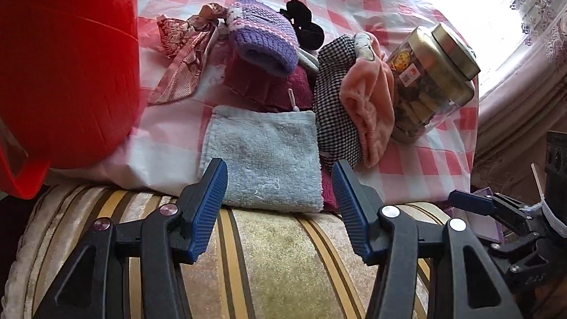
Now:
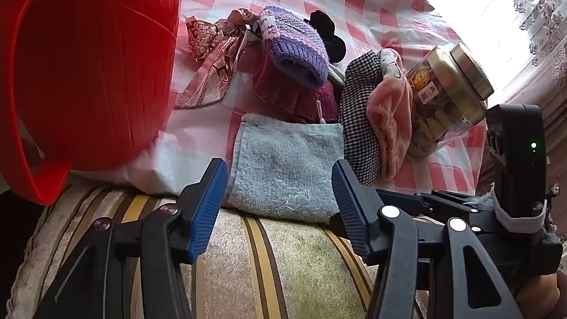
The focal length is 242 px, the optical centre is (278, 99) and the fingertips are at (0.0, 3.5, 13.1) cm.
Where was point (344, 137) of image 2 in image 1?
[318, 124]
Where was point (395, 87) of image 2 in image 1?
[368, 70]
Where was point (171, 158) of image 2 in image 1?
[145, 153]
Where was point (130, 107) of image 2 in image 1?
[95, 107]
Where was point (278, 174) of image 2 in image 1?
[247, 164]
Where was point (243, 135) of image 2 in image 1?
[212, 127]
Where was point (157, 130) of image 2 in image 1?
[129, 127]
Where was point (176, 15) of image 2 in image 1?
[132, 17]
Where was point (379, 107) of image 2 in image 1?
[351, 92]
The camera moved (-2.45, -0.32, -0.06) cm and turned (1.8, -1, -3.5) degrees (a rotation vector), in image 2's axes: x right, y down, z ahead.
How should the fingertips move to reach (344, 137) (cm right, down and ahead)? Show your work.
Match in image 1: (318, 124)
Lens distortion: too large to triangulate
Depth: about 24.2 cm
Right of the camera: about 6.9 cm
Down from the camera: about 4.0 cm
Offset = (right, down, depth) - fingertips = (6.9, 4.0, 24.2) - (0.0, 3.5, 13.1) = (6.9, 0.5, 11.1) cm
Between the fingers? no
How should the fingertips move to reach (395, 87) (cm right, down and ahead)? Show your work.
Match in image 1: (368, 70)
Lens distortion: too large to triangulate
Depth: about 22.2 cm
Right of the camera: about 11.8 cm
Down from the camera: about -1.2 cm
Offset = (right, down, depth) - fingertips = (11.8, -1.2, 22.2) - (0.0, 3.5, 13.1) = (11.8, -4.7, 9.1) cm
Between the fingers? no
